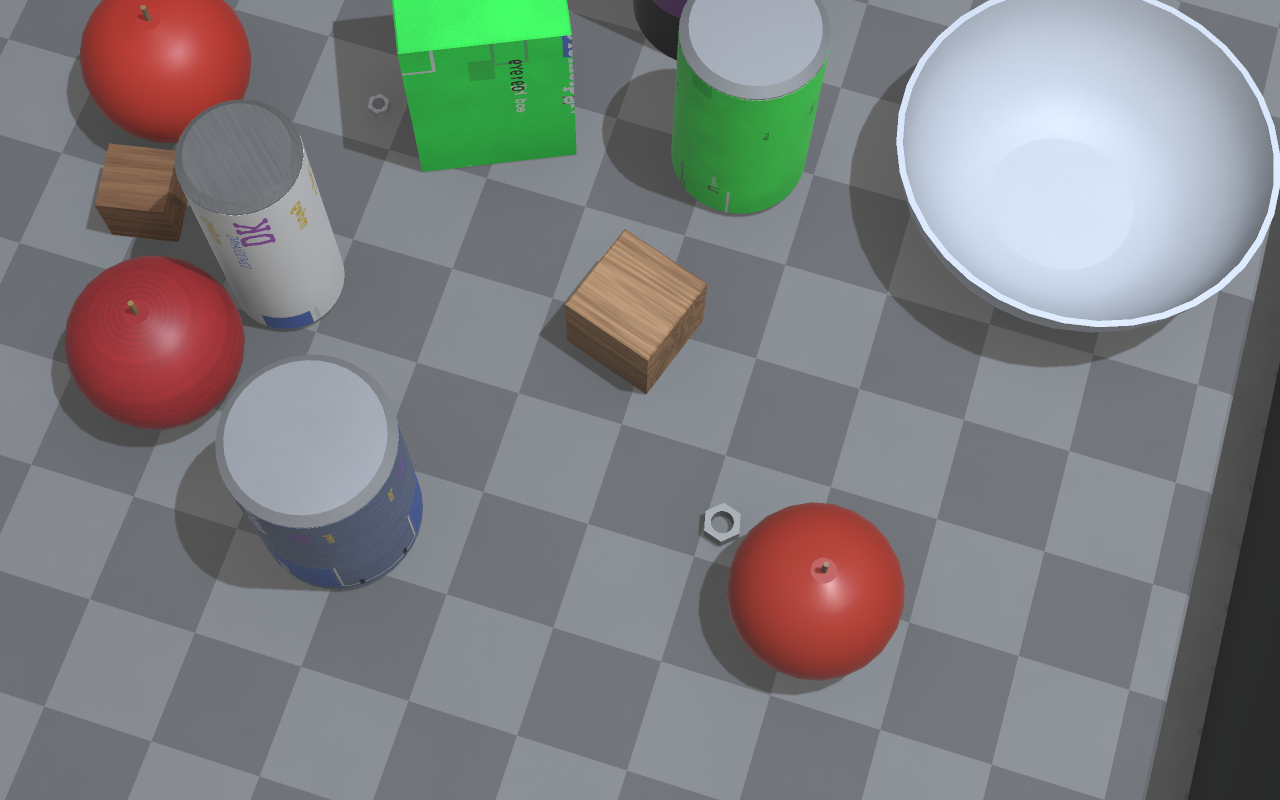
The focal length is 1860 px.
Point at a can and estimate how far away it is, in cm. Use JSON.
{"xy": [746, 98], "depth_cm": 79.4}
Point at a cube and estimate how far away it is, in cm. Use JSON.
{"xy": [141, 193], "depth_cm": 87.0}
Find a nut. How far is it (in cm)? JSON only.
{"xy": [726, 513], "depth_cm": 84.8}
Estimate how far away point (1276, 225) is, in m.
1.671
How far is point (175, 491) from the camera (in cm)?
85.5
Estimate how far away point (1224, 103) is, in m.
0.882
